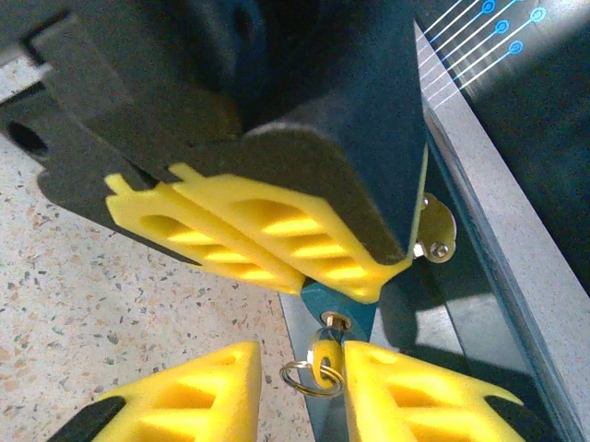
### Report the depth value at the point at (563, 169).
50.6 cm

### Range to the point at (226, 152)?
3.8 cm

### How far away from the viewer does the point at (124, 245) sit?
15.4 cm

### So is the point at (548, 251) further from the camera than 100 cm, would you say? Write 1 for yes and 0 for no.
0

